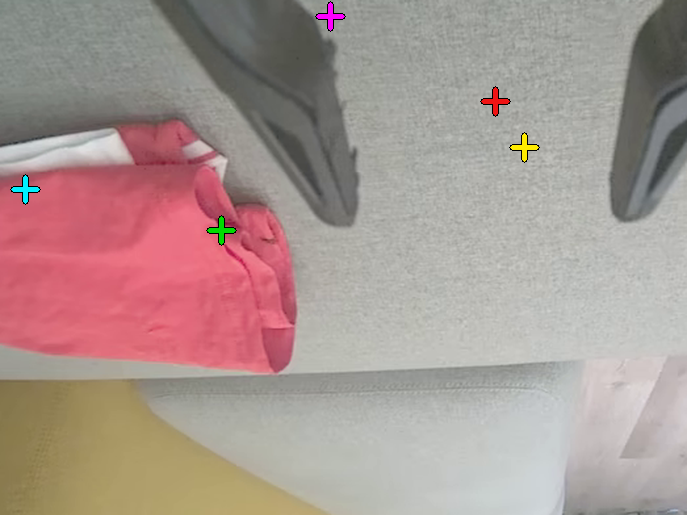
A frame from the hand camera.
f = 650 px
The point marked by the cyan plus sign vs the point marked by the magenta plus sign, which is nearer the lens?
point marked by the magenta plus sign
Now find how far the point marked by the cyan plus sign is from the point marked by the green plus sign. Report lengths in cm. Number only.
8.5
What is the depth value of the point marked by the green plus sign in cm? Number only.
34.0
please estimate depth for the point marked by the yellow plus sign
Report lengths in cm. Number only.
30.4
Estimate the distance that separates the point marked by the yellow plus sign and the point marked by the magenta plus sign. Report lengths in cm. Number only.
10.5
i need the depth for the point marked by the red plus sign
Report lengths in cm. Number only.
28.7
